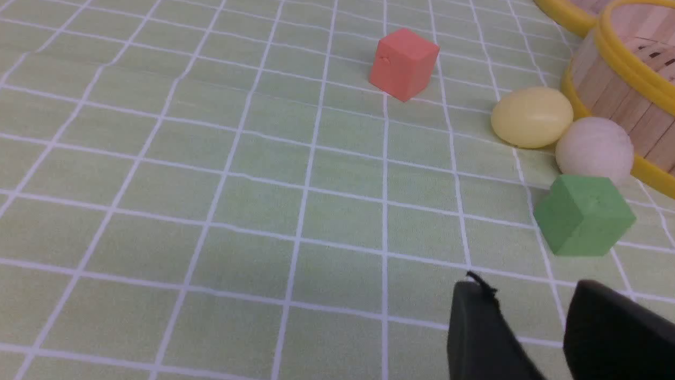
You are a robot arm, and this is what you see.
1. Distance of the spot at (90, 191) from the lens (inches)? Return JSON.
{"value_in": 10.3}
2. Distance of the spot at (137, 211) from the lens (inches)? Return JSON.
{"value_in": 10.2}
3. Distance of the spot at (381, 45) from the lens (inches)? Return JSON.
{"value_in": 14.2}
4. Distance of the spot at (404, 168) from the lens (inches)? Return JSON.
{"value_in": 12.7}
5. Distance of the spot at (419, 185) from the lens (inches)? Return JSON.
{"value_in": 12.3}
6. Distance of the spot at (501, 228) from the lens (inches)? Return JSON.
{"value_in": 11.8}
